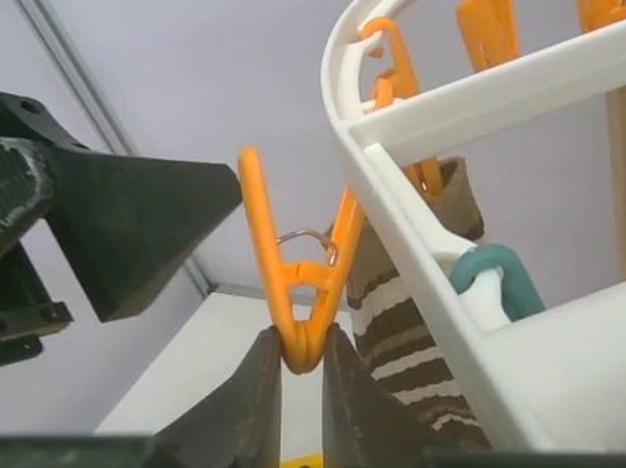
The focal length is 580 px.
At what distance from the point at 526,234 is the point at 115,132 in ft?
1.951

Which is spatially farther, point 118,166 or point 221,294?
point 221,294

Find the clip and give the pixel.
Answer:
(301, 280)

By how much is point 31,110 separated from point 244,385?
0.183 m

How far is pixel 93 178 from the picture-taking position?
7.66 inches

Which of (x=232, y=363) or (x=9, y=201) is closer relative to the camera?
(x=9, y=201)

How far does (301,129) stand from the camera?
0.691m

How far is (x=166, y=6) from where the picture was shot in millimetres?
679

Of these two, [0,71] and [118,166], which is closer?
[118,166]

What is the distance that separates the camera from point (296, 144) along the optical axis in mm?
710

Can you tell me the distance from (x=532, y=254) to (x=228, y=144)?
0.406m

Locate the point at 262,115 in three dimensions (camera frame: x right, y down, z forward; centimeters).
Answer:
(-6.2, -14.3, 70.8)

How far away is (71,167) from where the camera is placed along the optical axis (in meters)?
0.195

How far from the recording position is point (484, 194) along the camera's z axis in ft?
2.014

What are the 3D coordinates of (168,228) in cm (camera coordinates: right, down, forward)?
(-4.8, -0.2, 19.0)

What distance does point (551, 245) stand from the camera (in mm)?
607

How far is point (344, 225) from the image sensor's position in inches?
5.77

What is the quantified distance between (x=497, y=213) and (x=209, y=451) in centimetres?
58.8
